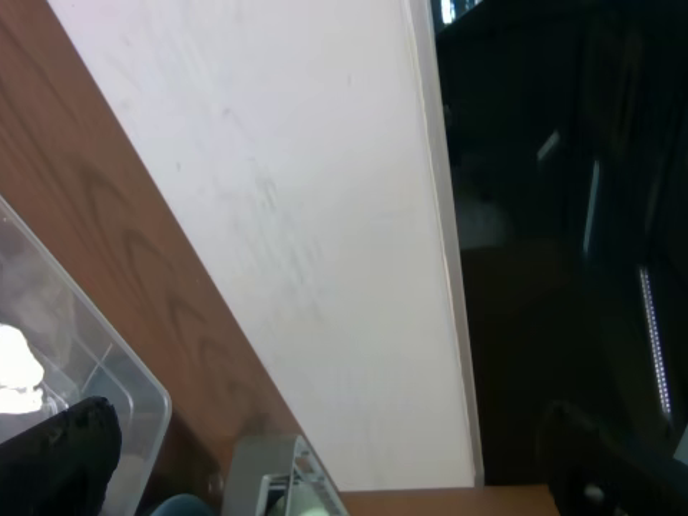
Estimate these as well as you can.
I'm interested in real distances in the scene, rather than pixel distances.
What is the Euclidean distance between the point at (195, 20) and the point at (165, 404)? 15.4 in
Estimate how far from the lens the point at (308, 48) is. 19.9 in
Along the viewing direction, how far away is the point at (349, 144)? 22.8 in
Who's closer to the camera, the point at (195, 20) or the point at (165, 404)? the point at (165, 404)
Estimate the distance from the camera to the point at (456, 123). 22.4 in
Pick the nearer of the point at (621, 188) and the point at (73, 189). the point at (73, 189)
